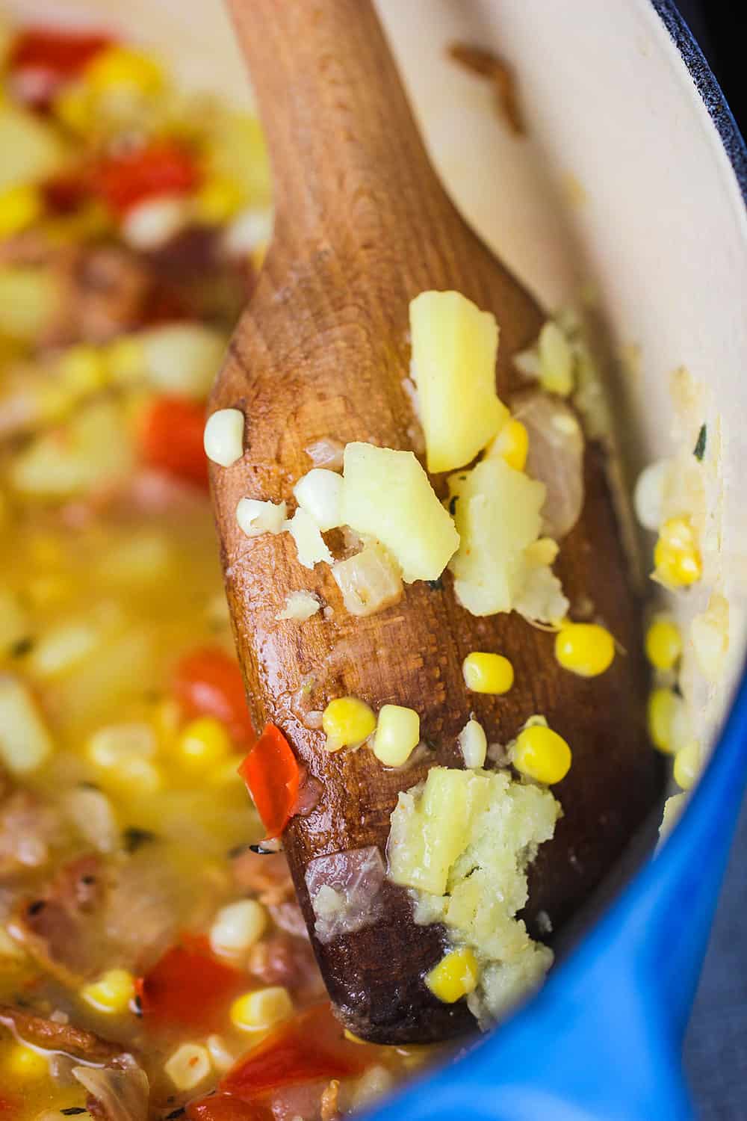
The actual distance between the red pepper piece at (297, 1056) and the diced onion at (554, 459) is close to 9.4 centimetres.
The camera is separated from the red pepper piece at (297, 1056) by 23.1 centimetres.
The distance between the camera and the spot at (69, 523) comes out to 30.9 centimetres.
